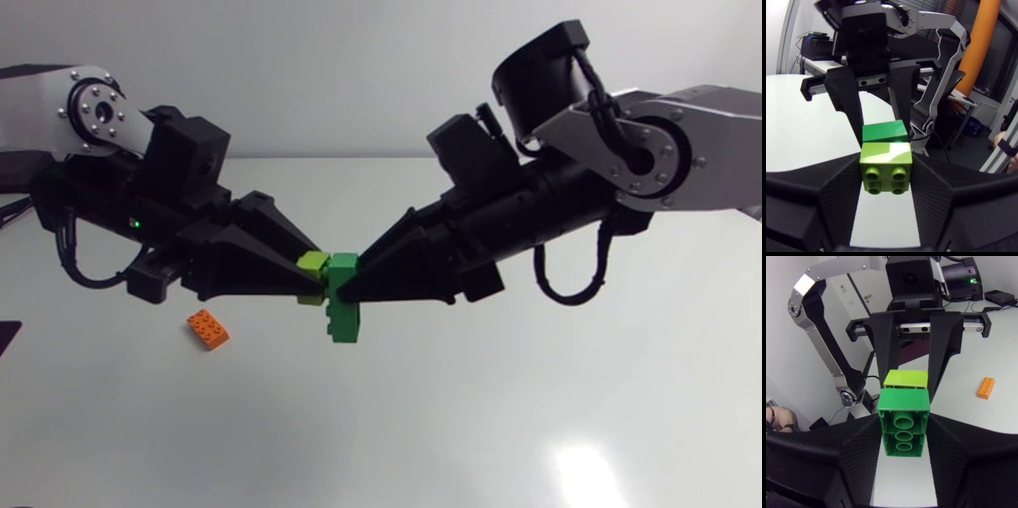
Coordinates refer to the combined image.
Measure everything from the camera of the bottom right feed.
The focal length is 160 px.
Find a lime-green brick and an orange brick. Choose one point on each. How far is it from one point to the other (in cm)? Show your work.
Lime-green brick: pixel (905, 380), depth ≈ 12.0 cm
Orange brick: pixel (985, 387), depth ≈ 39.7 cm
Difference in the image plane ≈ 21.9 cm
Depth difference = 39.7 - 12.0 = 27.7 cm
Straight-line distance = √(difference in the image plane² + depth difference²) = √(21.9² + 27.7²) = 35.3 cm
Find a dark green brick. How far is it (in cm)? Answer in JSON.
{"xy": [903, 424], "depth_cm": 11.0}
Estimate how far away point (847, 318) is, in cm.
258.9
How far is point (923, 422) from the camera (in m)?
0.106
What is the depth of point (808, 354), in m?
1.545
